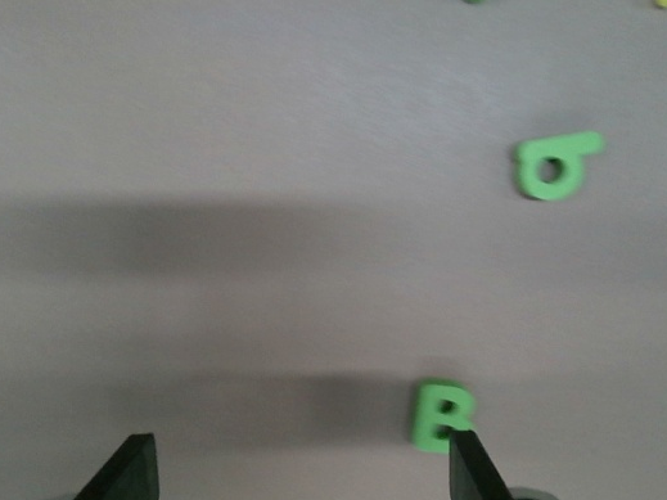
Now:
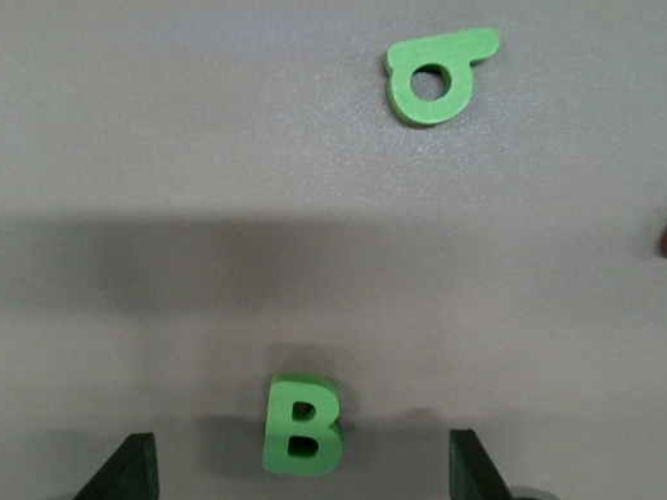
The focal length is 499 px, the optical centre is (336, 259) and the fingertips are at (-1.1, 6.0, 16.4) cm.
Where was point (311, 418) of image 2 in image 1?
[453, 412]
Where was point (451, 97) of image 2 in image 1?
[566, 182]
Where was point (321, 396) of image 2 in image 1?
[462, 397]
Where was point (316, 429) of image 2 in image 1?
[457, 420]
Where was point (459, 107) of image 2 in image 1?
[570, 189]
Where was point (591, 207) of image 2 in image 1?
[658, 257]
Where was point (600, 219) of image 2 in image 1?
[664, 266]
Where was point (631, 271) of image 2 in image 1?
out of view
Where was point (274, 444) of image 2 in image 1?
[423, 429]
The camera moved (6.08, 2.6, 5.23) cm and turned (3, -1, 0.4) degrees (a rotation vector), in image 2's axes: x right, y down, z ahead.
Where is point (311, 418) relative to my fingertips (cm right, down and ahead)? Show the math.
In image 1: (453, 412)
Lens distortion: small
Without the rotation = (453, 412) rotated by (-3, 1, -0.4) degrees = (466, 441)
Parallax in x = 466 - 311 = 155 px
Pixels from centre = 466 - 336 = 130 px
Depth = (focal length × move right - pixels from centre × move ahead) / parallax = (499 × 6.08 - 130 × 5.23) / 155 = (3033.92 - 679.9) / 155 = 2354.02 / 155 = 15.2 cm
Right of the camera = (x - centre x) × depth / focal length = (311 - 336) × 15.2 / 499 = -0.8 cm
Down from the camera = (y - centre y) × depth / focal length = (418 - 259) × 15.2 / 499 = 4.8 cm
From the fingertips = (right, down, depth) - fingertips = (-0.8, 4.8, 15.2) - (-1.1, 6.0, 16.4) = (0.3, -1.2, -1.2) cm
Between the fingers? maybe
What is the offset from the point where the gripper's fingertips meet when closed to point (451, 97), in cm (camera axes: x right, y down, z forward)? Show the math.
In image 1: (566, 182)
Lens distortion: small
Without the rotation = (566, 182) rotated by (-3, 1, -0.4) degrees = (575, 206)
Parallax in x = 575 - 451 = 124 px
Pixels from centre = 575 - 336 = 239 px
Depth = (focal length × move right - pixels from centre × move ahead) / parallax = (499 × 6.08 - 239 × 5.23) / 124 = (3033.92 - 1249.97) / 124 = 1783.95 / 124 = 14.4 cm
Right of the camera = (x - centre x) × depth / focal length = (451 - 336) × 14.4 / 499 = 3.3 cm
Down from the camera = (y - centre y) × depth / focal length = (97 - 259) × 14.4 / 499 = -4.7 cm
From the fingertips = (right, down, depth) - fingertips = (3.3, -4.7, 14.4) - (-1.1, 6.0, 16.4) = (4.4, -10.7, -2.0) cm
Between the fingers? no
